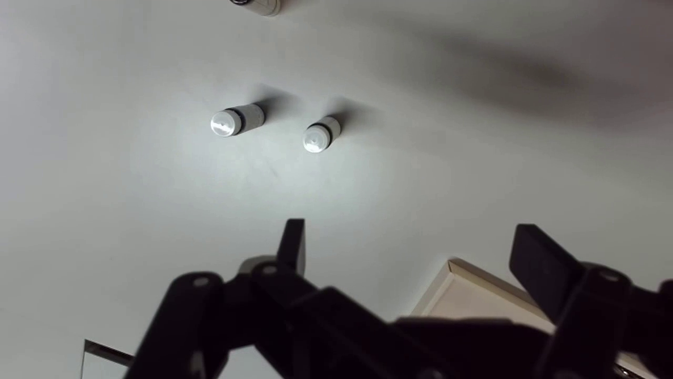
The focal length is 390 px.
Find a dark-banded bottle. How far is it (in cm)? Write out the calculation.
Pixel: (328, 129)
Opposite edges: (313, 123), (329, 146)
Span in the image = sqrt((329 - 313)**2 + (146 - 123)**2) = 28 px
Physical span ~ 2.4 cm
Depth = focal length * physical span / span in the image = 390 * 2.4 / 28 = 33.4 cm
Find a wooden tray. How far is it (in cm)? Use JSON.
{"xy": [489, 284], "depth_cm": 39.6}
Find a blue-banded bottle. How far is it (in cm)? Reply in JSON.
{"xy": [247, 118], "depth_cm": 34.1}
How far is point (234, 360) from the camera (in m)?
0.483
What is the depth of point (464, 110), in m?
0.364
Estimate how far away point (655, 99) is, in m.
0.340
